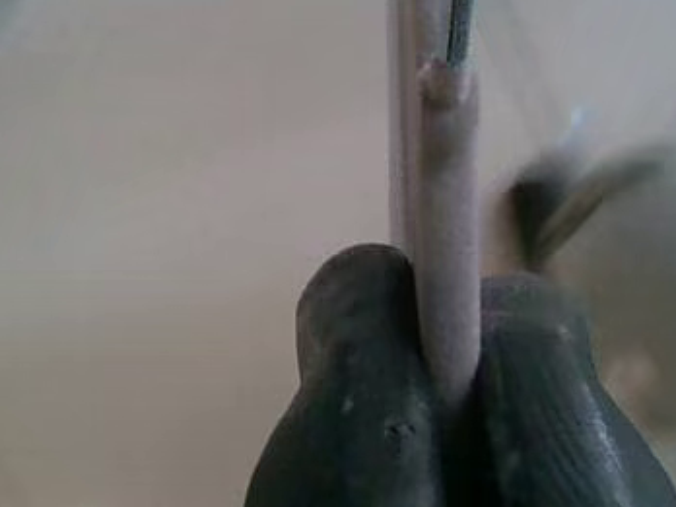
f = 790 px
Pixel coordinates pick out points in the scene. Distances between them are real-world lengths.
Measured point to point, the spot at (403, 342) and the spot at (457, 243) are 0.01 meters apart.
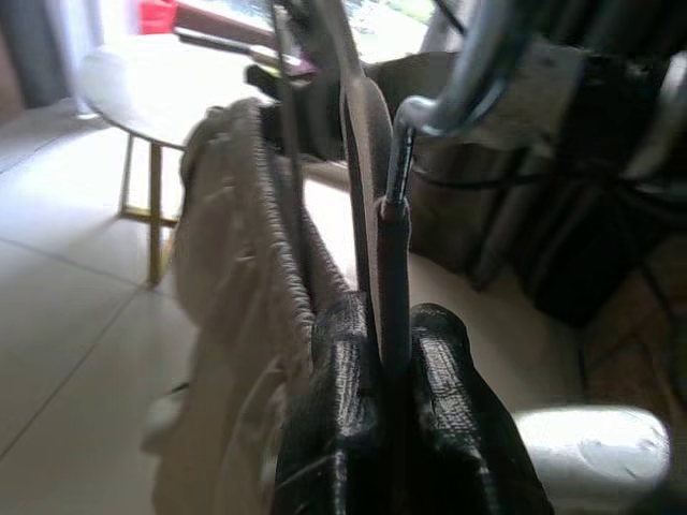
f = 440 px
Measured point to point, the spot at (104, 18) and the spot at (180, 39) are 0.60 meters apart.
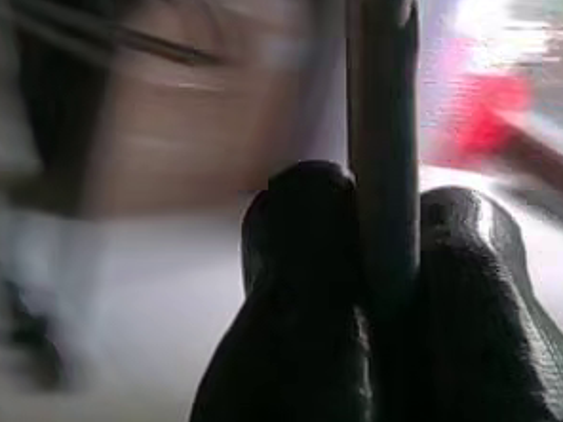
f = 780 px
Measured point to point, the spot at (276, 187) and the spot at (404, 291) are 0.02 meters apart.
